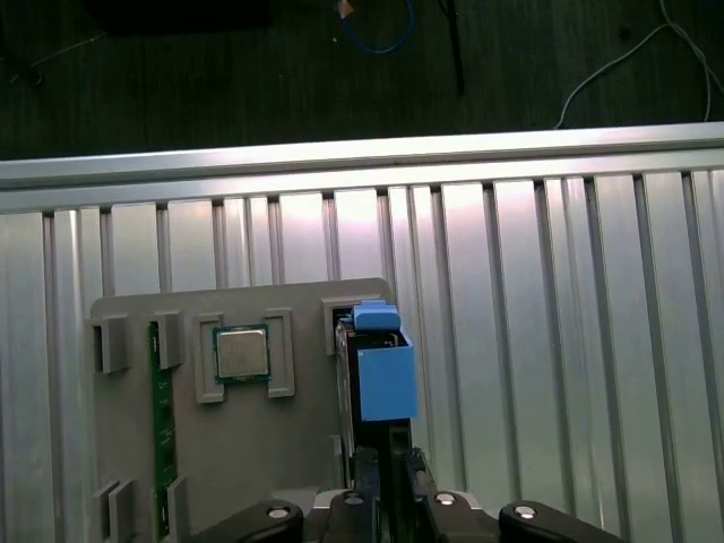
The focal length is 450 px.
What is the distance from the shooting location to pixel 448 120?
1168mm

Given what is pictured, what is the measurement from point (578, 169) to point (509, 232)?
0.073 meters

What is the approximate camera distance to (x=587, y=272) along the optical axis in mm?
329

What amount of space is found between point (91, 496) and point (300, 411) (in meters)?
0.152

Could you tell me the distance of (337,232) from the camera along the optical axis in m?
0.318

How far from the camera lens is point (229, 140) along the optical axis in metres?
1.127

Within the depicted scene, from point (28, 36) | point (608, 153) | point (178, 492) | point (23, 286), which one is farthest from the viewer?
point (28, 36)

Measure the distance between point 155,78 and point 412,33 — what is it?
0.675 m

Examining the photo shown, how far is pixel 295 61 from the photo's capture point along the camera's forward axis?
1151 millimetres

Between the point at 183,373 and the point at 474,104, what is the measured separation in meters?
1.102

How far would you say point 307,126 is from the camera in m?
1.142

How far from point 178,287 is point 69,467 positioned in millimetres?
140

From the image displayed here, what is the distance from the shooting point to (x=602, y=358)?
1.067 feet

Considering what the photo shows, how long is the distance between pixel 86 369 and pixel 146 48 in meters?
1.111

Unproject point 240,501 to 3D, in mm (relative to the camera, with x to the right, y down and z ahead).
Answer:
(-81, 150, 296)

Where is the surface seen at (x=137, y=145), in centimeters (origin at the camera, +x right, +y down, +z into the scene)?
(-56.5, -32.9, 111.3)

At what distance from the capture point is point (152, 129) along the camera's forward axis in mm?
1117

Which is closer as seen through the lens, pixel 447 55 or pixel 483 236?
pixel 483 236

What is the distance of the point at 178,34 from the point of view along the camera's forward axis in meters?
1.136

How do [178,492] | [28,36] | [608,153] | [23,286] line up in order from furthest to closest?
[28,36] > [608,153] > [23,286] > [178,492]

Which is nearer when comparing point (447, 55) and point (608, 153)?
point (608, 153)

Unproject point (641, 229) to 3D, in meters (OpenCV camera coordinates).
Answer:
(0.212, -0.036, 0.337)

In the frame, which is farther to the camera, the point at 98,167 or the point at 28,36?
the point at 28,36
